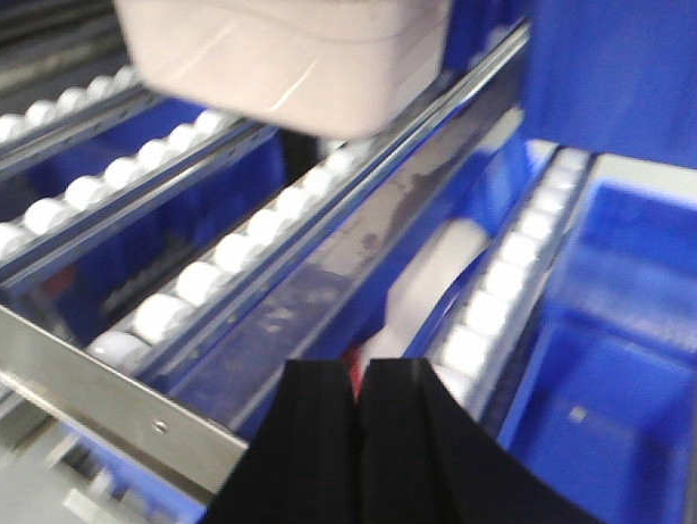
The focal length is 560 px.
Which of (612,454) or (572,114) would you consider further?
(612,454)

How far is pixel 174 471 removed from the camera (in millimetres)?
303

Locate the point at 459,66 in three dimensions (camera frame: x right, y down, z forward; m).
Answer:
(0.117, -0.207, 0.592)

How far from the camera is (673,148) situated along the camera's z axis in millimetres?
458

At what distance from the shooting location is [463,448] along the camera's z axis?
3.26 inches

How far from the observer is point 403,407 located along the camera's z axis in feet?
0.316

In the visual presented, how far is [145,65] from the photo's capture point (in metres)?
0.538

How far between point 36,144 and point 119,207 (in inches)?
6.25

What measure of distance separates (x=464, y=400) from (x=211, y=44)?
359mm

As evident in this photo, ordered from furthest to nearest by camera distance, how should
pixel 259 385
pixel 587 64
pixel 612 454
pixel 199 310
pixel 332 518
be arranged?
pixel 612 454 → pixel 587 64 → pixel 199 310 → pixel 259 385 → pixel 332 518

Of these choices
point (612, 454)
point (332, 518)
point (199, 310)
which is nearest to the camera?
point (332, 518)

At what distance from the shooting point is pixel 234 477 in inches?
3.02

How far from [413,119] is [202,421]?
1.294 feet

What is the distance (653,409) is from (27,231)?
36.64 inches

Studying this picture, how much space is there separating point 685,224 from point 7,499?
1.314m

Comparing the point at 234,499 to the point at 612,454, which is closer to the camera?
the point at 234,499

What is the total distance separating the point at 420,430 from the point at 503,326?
273mm

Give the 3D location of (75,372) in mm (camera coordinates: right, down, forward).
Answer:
(-142, 57, 298)

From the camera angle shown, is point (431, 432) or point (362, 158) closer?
point (431, 432)

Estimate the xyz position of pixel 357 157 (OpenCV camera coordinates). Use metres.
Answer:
(0.008, -0.094, 0.501)

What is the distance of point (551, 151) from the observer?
0.535 m

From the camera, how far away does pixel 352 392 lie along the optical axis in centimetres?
10.4

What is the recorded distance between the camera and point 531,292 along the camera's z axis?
386 millimetres
